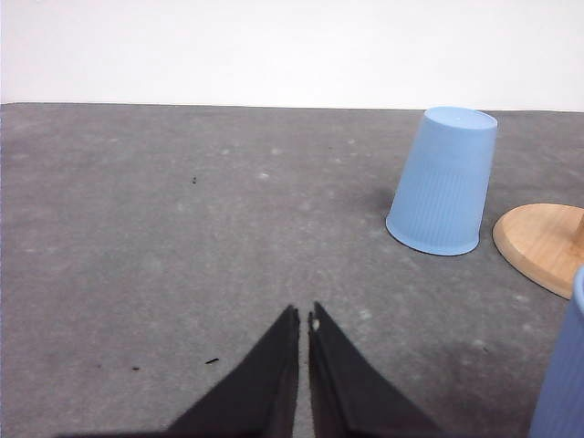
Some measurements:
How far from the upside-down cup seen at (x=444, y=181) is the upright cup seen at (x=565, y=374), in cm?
19.0
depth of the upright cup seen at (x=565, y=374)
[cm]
17.3
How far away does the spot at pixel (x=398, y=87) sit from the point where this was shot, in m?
0.715
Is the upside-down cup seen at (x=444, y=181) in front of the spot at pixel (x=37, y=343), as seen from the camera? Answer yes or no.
no
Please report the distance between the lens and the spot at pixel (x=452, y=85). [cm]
72.3
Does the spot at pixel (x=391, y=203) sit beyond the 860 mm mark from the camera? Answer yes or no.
no
